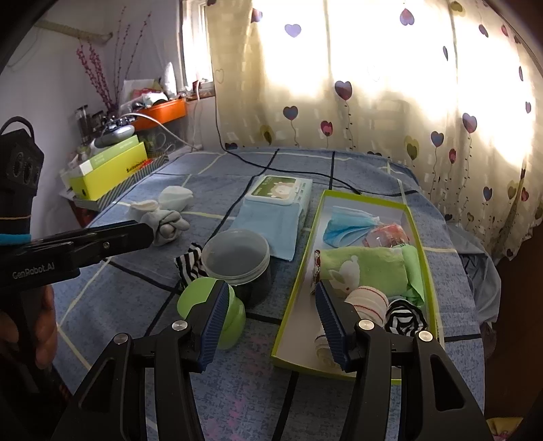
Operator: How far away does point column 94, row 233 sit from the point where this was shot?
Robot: About 100 mm.
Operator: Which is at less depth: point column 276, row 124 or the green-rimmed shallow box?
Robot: The green-rimmed shallow box.
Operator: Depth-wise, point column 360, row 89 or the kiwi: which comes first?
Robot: Not in view.
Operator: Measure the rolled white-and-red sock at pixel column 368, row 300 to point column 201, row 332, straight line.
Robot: About 147 mm.
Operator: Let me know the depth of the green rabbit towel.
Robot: About 210 mm.
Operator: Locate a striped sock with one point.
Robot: column 405, row 319
